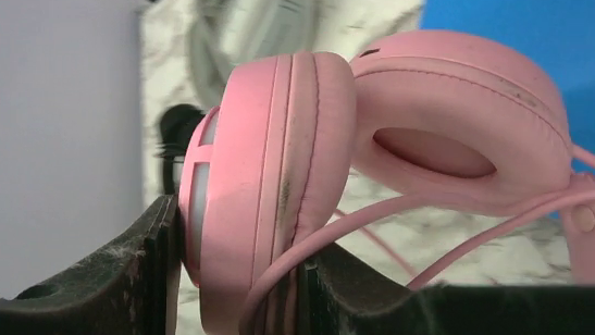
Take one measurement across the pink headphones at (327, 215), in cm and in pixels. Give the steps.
Actual size ~ 12.5 cm
Edges: (190, 277), (564, 109)
Size in pixels = sqrt((564 - 190)**2 + (277 - 109)**2) = 410 px
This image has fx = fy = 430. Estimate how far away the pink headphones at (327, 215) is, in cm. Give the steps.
Distance = focal length * actual size / size in pixels = 430 * 12.5 / 410 = 13.1 cm
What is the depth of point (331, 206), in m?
0.113
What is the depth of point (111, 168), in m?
0.738
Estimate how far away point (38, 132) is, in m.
0.672
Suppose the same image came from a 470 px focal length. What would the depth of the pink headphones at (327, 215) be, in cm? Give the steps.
Distance = focal length * actual size / size in pixels = 470 * 12.5 / 410 = 14.3 cm
